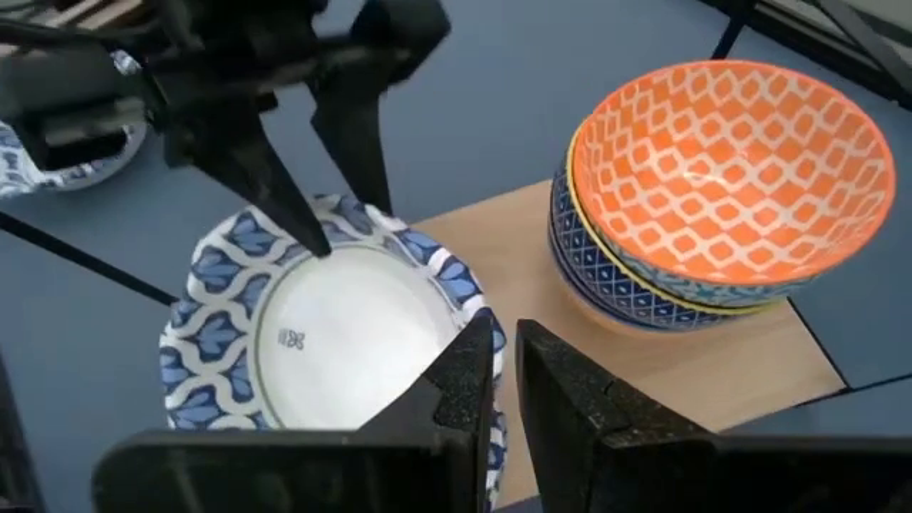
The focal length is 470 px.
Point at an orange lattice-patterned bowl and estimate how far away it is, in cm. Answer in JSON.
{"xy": [736, 170], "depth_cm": 23.1}
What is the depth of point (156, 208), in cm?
43.9
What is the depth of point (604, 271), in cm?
19.9
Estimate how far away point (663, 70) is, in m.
0.218
